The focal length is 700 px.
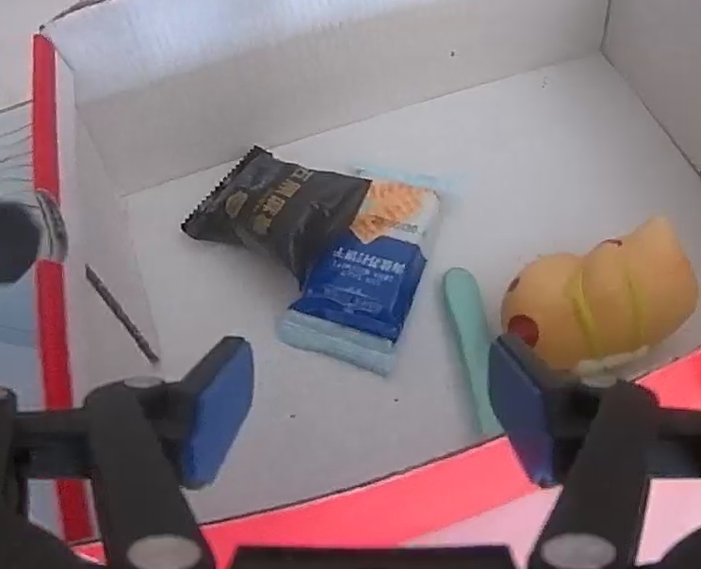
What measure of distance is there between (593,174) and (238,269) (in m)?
0.169

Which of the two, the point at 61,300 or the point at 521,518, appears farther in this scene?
the point at 521,518

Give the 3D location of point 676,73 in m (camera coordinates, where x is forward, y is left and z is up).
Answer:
(0.294, -0.153, 0.096)

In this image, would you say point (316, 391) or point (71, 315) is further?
point (316, 391)

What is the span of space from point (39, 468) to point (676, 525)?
20.9 centimetres

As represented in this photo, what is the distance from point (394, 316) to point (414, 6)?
0.140 m

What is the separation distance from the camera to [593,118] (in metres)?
0.333

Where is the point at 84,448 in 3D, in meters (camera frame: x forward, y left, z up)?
(0.086, 0.035, -0.022)

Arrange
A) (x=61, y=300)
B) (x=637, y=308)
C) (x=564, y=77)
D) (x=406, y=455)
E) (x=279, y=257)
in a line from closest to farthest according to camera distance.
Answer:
(x=61, y=300)
(x=637, y=308)
(x=406, y=455)
(x=279, y=257)
(x=564, y=77)

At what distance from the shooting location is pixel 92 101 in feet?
0.927

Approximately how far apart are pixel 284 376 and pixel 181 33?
0.147 m

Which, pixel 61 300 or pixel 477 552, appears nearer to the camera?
pixel 477 552

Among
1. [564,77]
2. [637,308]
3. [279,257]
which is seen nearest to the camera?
[637,308]

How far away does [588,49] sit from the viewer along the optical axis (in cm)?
35.1

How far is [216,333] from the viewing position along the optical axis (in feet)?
0.948

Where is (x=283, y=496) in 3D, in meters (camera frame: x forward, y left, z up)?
(0.253, 0.025, -0.079)

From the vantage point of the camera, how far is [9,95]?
1.295ft

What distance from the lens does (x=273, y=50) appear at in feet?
0.969

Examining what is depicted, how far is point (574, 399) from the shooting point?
0.101 meters

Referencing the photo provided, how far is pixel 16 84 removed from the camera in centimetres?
40.0

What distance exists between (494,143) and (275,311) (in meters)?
0.133

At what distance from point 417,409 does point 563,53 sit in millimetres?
209

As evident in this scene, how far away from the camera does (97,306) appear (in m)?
0.220
